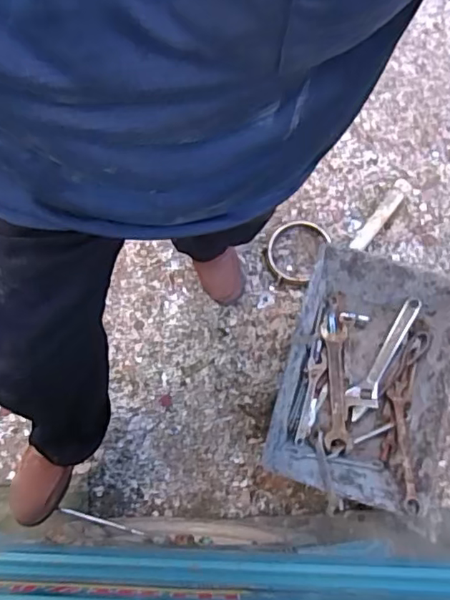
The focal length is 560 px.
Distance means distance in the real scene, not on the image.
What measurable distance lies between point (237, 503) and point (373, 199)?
743mm

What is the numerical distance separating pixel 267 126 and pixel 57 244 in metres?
0.283

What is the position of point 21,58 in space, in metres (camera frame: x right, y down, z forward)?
(-0.079, -0.093, 0.216)

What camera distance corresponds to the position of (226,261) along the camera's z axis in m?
1.228

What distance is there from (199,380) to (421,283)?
49.9 centimetres

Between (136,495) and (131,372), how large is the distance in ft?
0.835

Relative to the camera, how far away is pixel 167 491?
3.633ft

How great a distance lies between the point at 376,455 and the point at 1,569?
2.621ft

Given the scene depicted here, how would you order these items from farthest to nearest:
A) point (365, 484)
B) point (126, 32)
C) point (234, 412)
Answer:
point (234, 412)
point (365, 484)
point (126, 32)

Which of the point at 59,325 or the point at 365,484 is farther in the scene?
the point at 365,484

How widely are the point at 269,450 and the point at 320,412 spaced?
0.498 ft

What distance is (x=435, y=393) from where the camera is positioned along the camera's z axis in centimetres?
110.1

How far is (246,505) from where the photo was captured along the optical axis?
3.620ft

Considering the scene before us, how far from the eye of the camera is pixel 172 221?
433 mm

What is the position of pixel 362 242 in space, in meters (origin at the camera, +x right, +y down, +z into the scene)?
(0.303, -0.126, 1.265)

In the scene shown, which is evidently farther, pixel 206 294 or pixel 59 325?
pixel 206 294

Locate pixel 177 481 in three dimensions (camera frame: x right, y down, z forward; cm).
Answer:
(-9.7, 37.1, 111.6)

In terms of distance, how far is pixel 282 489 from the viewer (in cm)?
111.7

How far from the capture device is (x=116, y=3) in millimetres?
203

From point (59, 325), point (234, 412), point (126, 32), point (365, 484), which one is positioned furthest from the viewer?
point (234, 412)

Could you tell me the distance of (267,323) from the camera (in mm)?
1228

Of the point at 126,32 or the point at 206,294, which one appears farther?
the point at 206,294

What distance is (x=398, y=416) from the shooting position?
1127 mm
